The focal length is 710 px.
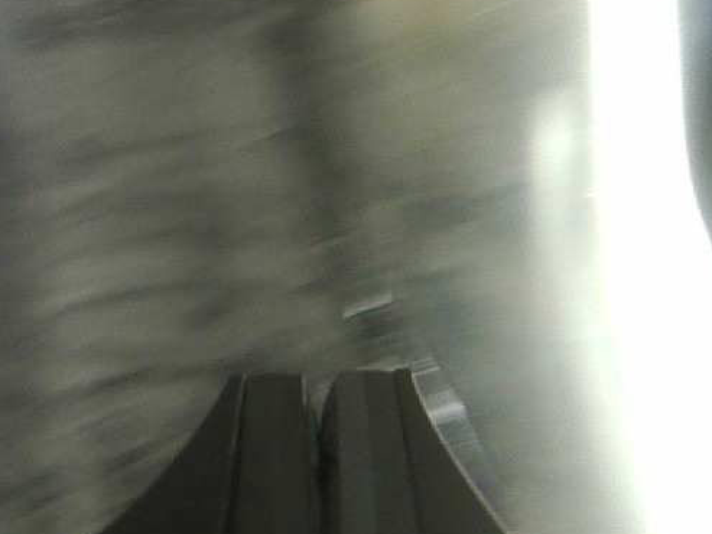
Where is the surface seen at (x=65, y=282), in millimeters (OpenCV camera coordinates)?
(-104, 5, 252)

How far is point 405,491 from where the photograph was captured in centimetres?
8.3

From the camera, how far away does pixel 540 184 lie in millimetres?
259

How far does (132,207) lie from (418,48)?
126 mm

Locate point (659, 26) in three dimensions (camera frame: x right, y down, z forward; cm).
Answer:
(11.6, -9.2, 27.9)

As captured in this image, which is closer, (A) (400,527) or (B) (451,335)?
(A) (400,527)

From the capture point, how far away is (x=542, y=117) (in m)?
0.267

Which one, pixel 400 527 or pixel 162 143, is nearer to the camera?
pixel 400 527

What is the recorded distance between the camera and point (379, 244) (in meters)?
0.254

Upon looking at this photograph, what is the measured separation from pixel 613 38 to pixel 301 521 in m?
0.252

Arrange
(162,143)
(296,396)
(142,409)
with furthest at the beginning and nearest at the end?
1. (162,143)
2. (142,409)
3. (296,396)

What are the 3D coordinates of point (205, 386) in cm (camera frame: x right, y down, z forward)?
(-5.1, 4.0, 24.0)

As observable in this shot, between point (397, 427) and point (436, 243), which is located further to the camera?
point (436, 243)

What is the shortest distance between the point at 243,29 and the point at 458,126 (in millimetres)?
95

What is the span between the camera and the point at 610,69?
273 mm

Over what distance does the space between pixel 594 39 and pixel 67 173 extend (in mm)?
207

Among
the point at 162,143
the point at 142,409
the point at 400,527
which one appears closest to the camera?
the point at 400,527

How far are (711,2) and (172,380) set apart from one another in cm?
24.7

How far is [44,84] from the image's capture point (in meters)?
0.276

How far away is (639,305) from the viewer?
0.246m

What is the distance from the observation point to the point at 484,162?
26.2 centimetres

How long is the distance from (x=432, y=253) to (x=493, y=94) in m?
0.068

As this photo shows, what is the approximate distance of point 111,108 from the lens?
10.72 inches
